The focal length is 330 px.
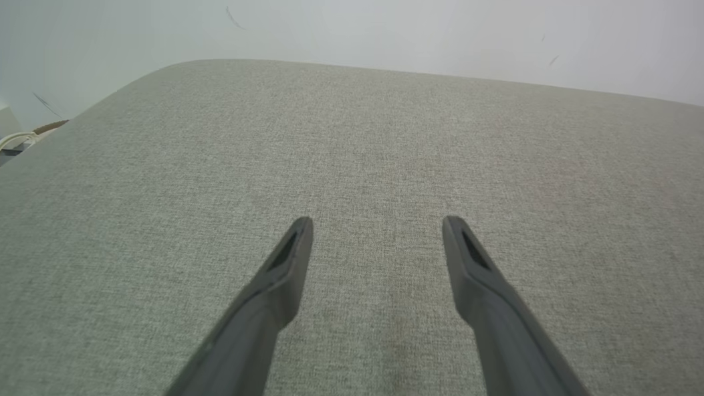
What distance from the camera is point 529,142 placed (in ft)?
0.834

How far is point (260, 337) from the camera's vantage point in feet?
0.236

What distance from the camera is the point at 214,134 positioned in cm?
25.3

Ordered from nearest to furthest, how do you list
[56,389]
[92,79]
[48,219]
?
[56,389] < [48,219] < [92,79]

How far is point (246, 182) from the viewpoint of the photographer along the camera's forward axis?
0.210m

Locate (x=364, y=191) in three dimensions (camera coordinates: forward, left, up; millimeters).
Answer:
(205, -8, 3)

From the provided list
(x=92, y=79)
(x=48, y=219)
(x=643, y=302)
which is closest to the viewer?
(x=643, y=302)

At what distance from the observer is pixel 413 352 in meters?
0.139

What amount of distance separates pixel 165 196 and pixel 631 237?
28.3 cm

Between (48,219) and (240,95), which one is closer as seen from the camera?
(48,219)

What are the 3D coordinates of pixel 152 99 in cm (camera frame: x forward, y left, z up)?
(30.7, 17.9, 8.8)

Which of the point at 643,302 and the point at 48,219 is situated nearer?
the point at 643,302

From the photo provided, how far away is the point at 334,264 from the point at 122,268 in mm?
106

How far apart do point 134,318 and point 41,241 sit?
0.269ft

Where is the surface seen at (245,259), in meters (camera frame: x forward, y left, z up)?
(0.170, 0.054, -0.032)

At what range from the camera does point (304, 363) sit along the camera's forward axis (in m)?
0.136

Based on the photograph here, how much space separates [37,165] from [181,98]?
4.63 inches

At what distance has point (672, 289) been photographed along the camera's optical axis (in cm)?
15.8

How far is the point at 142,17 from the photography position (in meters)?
0.542

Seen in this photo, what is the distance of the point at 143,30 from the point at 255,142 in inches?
18.45

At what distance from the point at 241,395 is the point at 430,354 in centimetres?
9.9

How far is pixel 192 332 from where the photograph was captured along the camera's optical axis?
14.4 centimetres

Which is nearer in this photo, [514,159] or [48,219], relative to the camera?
[48,219]
